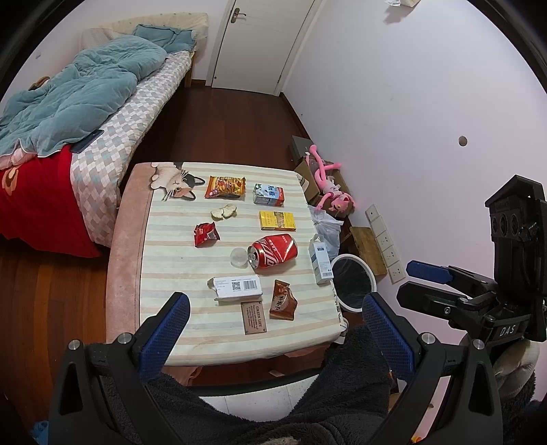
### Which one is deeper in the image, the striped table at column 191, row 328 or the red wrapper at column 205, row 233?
The red wrapper.

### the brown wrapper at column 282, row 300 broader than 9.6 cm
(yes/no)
No.

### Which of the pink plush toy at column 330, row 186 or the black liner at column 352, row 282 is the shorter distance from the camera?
The black liner.

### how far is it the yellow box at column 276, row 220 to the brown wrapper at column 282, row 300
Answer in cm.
22.6 cm.

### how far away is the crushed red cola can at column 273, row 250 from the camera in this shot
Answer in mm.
486 mm.

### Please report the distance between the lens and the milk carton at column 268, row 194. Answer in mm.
592 mm.

